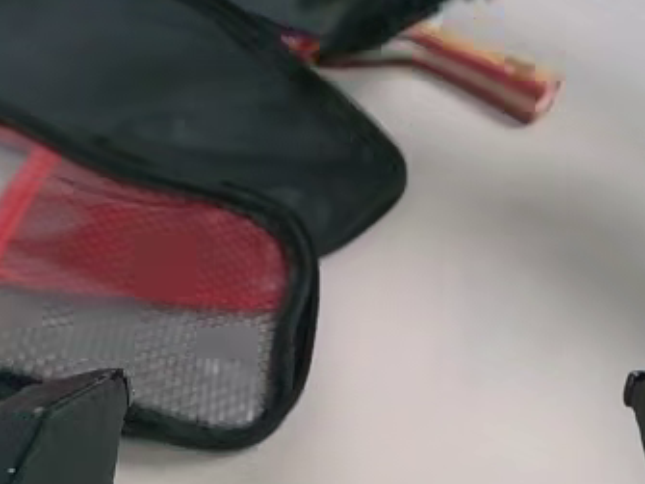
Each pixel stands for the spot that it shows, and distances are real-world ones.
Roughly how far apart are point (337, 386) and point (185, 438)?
58 millimetres

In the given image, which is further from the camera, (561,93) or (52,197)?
(561,93)

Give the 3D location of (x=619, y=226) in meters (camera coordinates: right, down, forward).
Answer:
(0.142, -0.007, 0.370)

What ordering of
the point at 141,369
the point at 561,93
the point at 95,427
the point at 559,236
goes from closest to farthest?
the point at 95,427
the point at 141,369
the point at 559,236
the point at 561,93

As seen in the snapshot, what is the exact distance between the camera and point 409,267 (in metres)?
0.314

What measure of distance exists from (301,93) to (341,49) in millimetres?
34

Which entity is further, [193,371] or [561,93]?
[561,93]

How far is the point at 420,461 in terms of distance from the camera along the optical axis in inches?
9.43

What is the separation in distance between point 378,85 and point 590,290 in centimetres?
17.0

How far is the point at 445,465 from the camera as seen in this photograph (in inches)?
9.48

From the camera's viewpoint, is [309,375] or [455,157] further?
[455,157]

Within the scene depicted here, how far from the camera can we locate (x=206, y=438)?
22.5 cm

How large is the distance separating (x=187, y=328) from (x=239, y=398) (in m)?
0.033

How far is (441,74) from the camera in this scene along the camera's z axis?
0.454 metres

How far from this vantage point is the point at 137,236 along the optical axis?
0.935 feet

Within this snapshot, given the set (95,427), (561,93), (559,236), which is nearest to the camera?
(95,427)

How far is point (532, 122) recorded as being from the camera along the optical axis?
0.433m

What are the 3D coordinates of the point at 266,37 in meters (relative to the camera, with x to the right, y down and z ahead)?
(-0.031, -0.110, 0.429)

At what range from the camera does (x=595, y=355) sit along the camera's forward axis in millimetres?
296

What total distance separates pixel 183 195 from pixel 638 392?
22.4 centimetres

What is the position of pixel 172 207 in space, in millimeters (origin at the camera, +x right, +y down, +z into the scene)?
(-58, -13, 297)

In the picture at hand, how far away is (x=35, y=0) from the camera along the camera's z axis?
1.354 ft

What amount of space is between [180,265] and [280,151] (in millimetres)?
91
